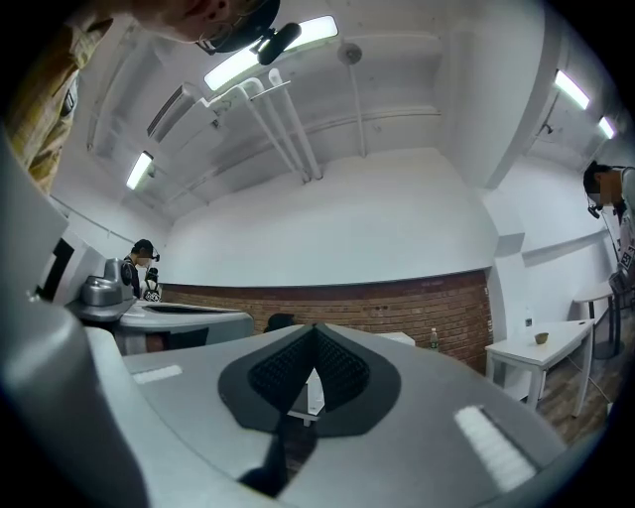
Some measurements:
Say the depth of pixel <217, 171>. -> Roughly 190cm
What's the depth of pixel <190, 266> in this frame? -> Roughly 204cm
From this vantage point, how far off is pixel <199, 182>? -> Roughly 204cm
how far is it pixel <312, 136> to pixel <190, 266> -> Roughly 265cm
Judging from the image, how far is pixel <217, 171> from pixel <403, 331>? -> Roughly 310cm
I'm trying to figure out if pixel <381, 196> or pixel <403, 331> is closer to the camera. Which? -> Pixel <403, 331>
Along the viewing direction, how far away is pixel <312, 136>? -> Roughly 156cm
